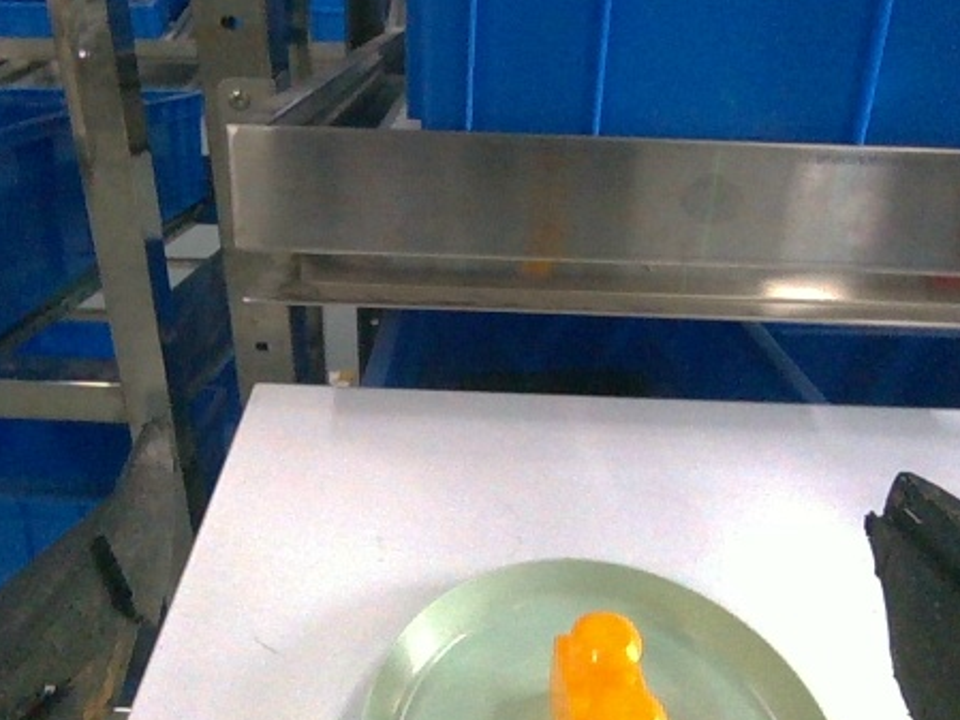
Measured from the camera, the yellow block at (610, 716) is 29.8 centimeters away.
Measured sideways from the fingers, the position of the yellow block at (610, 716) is 5.2 centimeters to the right.
